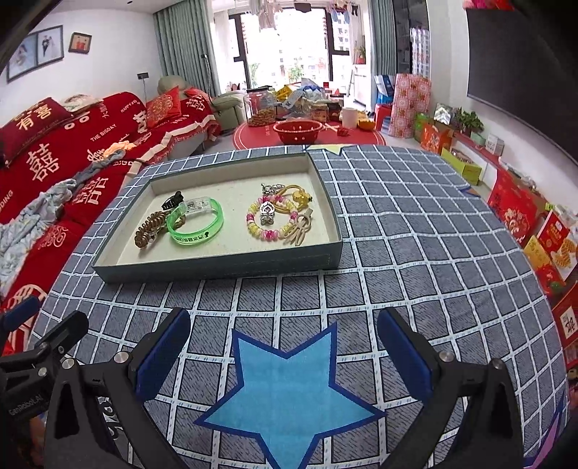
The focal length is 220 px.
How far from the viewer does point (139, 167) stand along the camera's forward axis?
38.66 inches

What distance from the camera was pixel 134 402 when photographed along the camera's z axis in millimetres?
42

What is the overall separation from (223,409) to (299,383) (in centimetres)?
6.0

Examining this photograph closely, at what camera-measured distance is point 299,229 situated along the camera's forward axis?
0.247m

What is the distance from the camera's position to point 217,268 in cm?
20.0

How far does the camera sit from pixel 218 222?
10.17 inches

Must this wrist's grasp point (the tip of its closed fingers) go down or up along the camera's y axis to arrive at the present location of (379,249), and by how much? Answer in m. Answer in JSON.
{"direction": "up", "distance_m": 0.033}

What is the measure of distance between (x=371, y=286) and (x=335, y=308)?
42 millimetres

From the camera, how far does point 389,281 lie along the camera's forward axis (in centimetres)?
19.3

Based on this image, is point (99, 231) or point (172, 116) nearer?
point (99, 231)

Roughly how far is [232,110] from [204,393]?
2555mm

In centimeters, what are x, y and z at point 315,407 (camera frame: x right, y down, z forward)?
(2.3, 11.3, 12.6)

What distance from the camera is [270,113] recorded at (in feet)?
3.317

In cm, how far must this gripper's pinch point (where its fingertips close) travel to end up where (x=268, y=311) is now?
6.2

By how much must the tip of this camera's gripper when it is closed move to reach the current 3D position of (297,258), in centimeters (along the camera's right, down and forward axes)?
(1.2, -2.6, 6.8)

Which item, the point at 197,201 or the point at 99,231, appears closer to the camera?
the point at 197,201

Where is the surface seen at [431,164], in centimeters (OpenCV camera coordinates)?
(31.2, -17.3, 36.6)

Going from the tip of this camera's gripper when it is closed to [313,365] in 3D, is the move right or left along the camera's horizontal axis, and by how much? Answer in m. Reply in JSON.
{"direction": "right", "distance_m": 0.022}

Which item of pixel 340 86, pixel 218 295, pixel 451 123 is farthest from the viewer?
pixel 340 86

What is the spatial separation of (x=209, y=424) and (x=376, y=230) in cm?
25.4

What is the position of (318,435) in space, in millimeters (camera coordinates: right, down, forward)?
(25, 129, 110)

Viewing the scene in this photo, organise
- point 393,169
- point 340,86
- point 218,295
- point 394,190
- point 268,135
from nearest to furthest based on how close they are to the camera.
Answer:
point 218,295 < point 394,190 < point 393,169 < point 268,135 < point 340,86

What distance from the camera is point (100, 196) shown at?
743mm

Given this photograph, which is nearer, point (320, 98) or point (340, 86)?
point (320, 98)

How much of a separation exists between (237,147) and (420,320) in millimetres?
865

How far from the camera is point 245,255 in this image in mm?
190

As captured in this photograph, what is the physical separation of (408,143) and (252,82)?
3338mm
